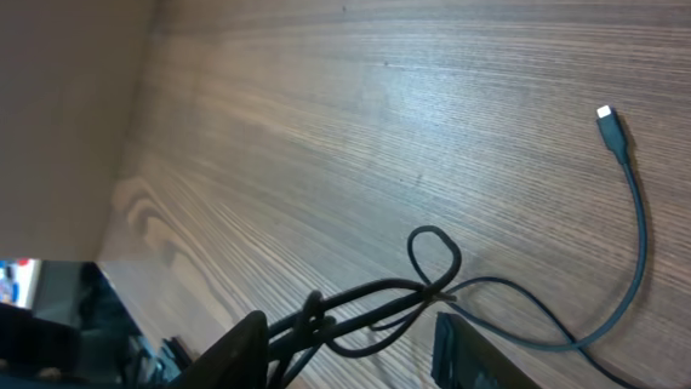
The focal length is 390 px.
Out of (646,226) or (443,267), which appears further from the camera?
(443,267)

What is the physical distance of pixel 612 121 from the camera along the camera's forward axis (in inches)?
9.81

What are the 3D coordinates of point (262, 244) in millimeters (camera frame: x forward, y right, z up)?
(491, -102, -61)

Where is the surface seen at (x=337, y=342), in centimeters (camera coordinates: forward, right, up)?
(39.5, -0.7, -14.7)

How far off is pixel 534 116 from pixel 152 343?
67.6 centimetres

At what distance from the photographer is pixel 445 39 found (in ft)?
1.12

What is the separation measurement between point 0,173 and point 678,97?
0.95m

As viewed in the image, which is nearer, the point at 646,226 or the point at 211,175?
the point at 646,226

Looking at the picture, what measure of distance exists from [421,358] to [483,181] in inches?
6.17

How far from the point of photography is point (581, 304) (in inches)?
10.04

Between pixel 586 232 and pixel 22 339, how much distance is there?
31.0 centimetres

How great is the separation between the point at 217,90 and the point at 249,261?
0.889ft

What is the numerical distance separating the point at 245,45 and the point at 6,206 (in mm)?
570

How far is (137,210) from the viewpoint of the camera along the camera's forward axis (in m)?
0.77

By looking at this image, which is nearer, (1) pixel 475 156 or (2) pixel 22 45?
(1) pixel 475 156

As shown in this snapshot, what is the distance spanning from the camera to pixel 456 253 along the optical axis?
318 millimetres

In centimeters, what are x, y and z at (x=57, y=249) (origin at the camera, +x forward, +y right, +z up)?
(82.9, -59.6, -11.3)

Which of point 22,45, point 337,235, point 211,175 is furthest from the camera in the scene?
point 22,45

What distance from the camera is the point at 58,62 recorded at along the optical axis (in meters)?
0.71

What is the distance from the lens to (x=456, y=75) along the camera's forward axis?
33.2 centimetres

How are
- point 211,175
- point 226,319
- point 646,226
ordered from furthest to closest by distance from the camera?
point 211,175 → point 226,319 → point 646,226

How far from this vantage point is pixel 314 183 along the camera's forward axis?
0.44 meters

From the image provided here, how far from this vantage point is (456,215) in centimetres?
32.1
